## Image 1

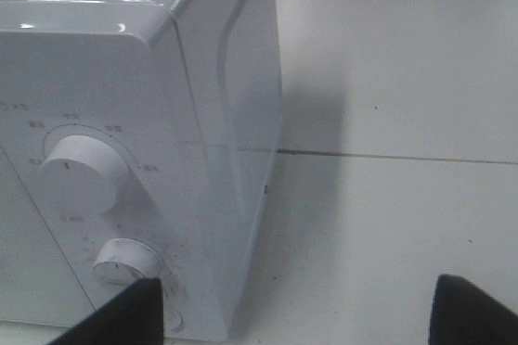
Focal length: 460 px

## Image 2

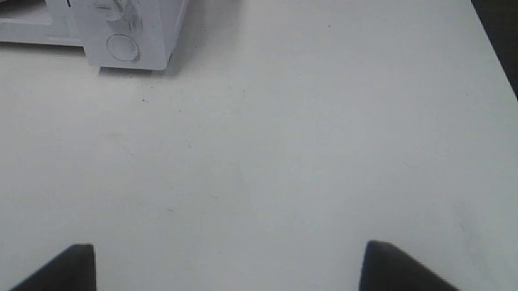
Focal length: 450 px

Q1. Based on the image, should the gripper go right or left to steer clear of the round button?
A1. right

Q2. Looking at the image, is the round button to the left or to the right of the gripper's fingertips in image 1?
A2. left

